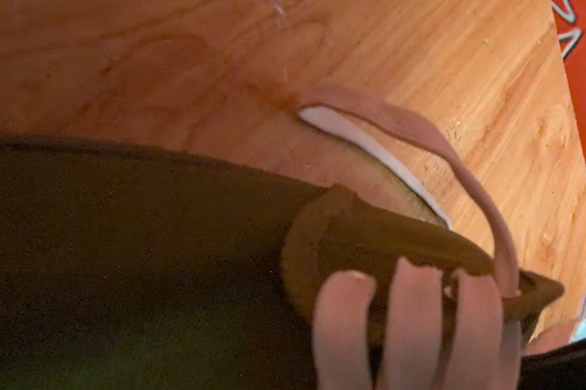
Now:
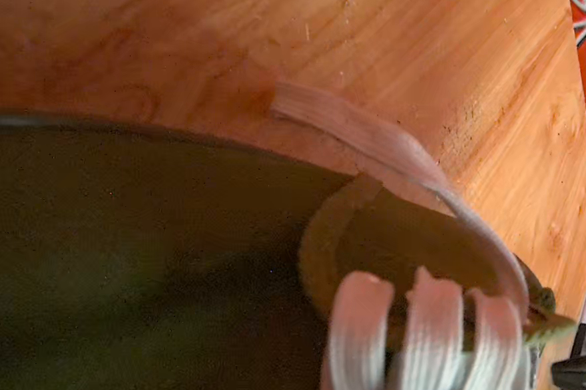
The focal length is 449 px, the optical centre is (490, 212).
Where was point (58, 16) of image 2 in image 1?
[48, 84]
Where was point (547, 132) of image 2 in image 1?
[534, 145]
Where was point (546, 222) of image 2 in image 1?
[537, 233]
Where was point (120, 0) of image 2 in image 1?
[104, 64]
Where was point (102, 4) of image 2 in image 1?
[87, 69]
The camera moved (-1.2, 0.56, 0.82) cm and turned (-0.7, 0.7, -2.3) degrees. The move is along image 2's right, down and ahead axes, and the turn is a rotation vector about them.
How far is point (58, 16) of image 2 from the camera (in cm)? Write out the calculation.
Same point in image 1: (48, 84)
Lens distortion: small, but non-square pixels can throw off triangulation
Estimated depth ≈ 9.6 cm
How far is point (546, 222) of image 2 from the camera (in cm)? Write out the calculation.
Same point in image 1: (537, 233)
Lens distortion: small
With the camera's turn undone = (537, 233) rotated by (0.7, -0.7, 2.3) degrees = (531, 229)
Disparity in x = 531 - 546 = -15 px
Pixels from centre = 531 - 490 = 41 px
Depth = (focal length · move right - pixels from centre · move ahead) / disparity = (449 · (-1.2) - 41 · 0.82) / (-15) = (-538.8 - 33.62) / (-15) = -572.42 / (-15) = 38.2 cm
